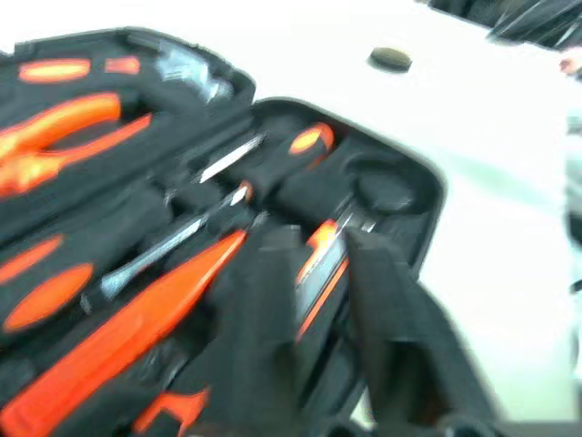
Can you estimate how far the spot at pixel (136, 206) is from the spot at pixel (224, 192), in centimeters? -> 4
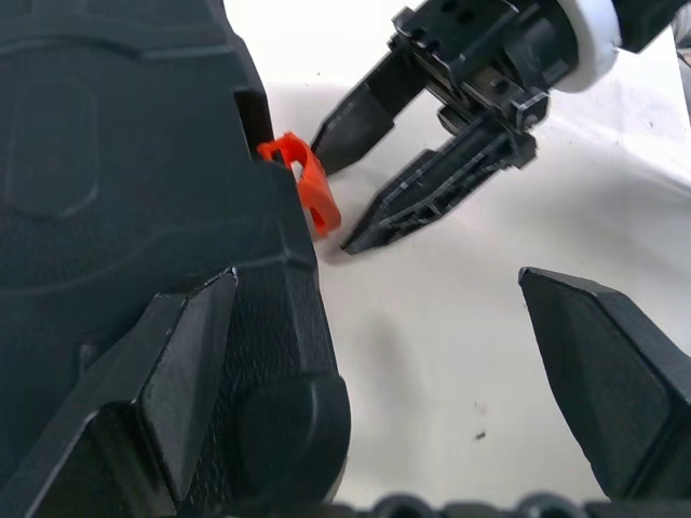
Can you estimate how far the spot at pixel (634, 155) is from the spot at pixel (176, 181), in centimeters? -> 28
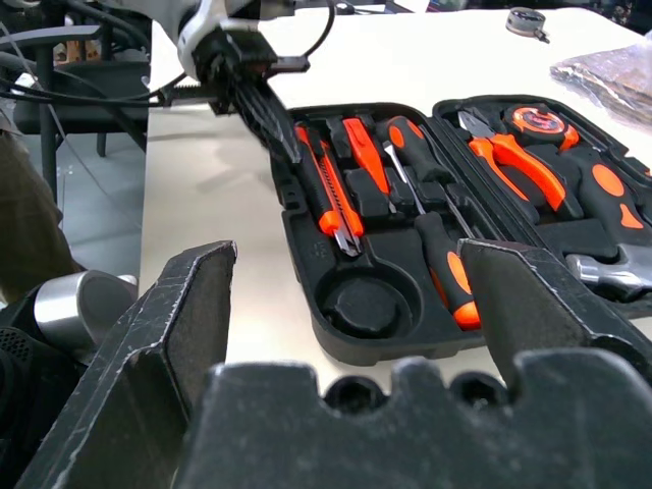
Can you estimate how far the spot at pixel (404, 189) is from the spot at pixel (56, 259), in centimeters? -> 79
